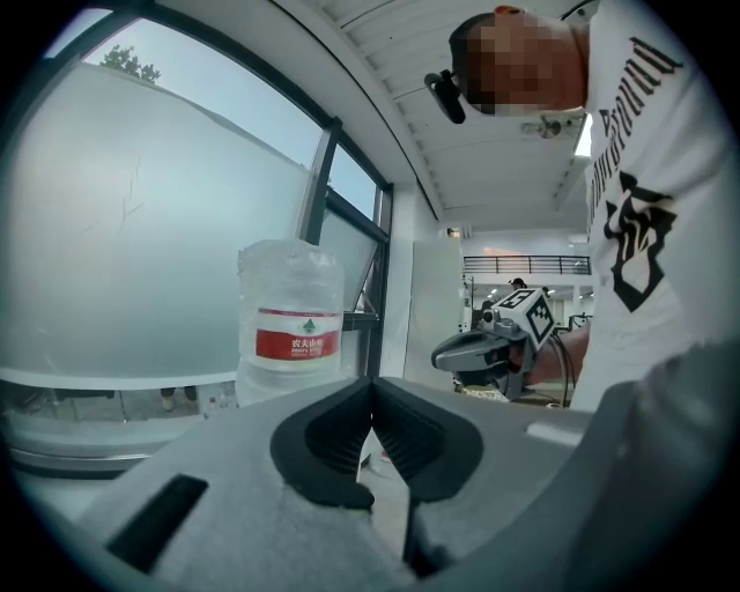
[request] What distance is there between point (519, 237) and point (232, 333) in m?
[reply] 8.839m
[request] What distance is there between point (522, 304) and point (319, 399) in m?
[reply] 0.281m
[request] What distance is there between point (385, 405) and point (511, 202) in m?
[reply] 3.323m
[request] Say whether point (519, 237) is located less than 10m from the camera that shot this. Return a boolean.
[reply] true
[request] Can you tell how far point (522, 304) is from the camera in m?
[reply] 0.207m
[request] Looking at this photo, is point (319, 399) or point (511, 202) farther from where the picture was taken?
[reply] point (511, 202)
[request] How far does the camera sit from point (232, 333) in m?
[reply] 0.692m
[request] Point (404, 400) is how far from the camera in m?
[reply] 0.073m
